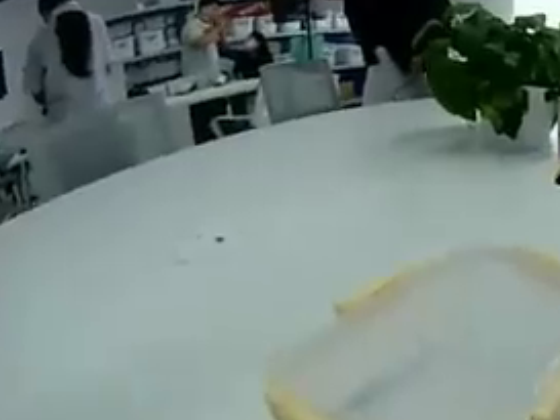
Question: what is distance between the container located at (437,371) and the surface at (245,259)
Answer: 24.8 centimeters

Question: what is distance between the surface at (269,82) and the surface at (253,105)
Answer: 60.1 centimeters

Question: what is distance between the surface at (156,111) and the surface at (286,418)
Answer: 147.1 centimeters

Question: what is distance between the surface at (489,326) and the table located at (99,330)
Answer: 34.1 centimeters

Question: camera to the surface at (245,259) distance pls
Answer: 45.1 centimeters

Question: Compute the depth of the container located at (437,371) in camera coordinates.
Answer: 24.9 centimeters

